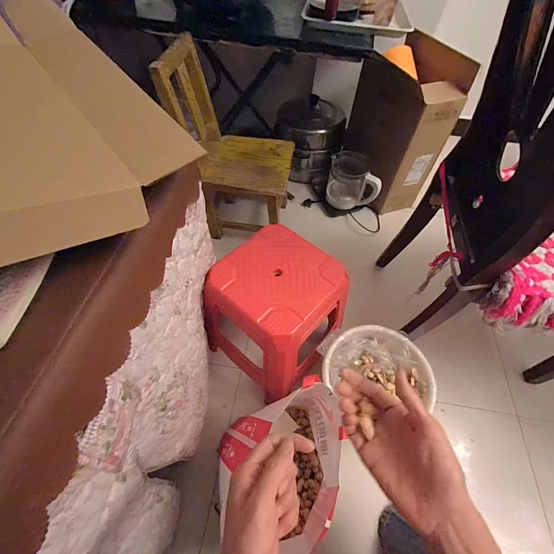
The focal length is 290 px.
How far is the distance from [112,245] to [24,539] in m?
0.234

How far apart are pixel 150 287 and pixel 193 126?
0.771 meters

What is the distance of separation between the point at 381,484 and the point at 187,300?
15.13 inches

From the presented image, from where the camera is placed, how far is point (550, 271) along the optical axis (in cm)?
58.9

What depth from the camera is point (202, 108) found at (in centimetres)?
97.4

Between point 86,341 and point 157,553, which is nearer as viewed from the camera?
point 86,341

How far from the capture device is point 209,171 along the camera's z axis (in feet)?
3.191

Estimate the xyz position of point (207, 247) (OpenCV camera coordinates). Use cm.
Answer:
(-13.8, -5.8, 58.0)

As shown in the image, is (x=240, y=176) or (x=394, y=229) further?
(x=394, y=229)

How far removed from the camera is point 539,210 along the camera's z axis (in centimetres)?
46.2

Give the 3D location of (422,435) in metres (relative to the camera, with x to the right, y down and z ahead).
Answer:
(0.138, 0.151, 0.278)

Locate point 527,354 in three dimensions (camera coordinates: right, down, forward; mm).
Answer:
(780, 240, 906)

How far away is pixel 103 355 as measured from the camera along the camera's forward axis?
0.893 ft

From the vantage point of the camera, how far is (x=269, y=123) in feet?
5.176

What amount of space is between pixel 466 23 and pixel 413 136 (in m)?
0.556

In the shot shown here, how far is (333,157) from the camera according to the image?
1.215 m

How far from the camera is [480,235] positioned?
1.985 ft

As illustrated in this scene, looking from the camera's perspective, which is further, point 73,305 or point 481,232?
point 481,232

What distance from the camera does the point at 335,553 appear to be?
67.6cm

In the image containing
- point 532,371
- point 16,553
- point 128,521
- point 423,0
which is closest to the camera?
point 16,553

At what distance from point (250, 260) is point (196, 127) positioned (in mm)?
551

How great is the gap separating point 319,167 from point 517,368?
1097 millimetres

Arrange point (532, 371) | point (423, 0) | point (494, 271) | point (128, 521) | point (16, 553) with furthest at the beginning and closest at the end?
1. point (423, 0)
2. point (532, 371)
3. point (494, 271)
4. point (128, 521)
5. point (16, 553)
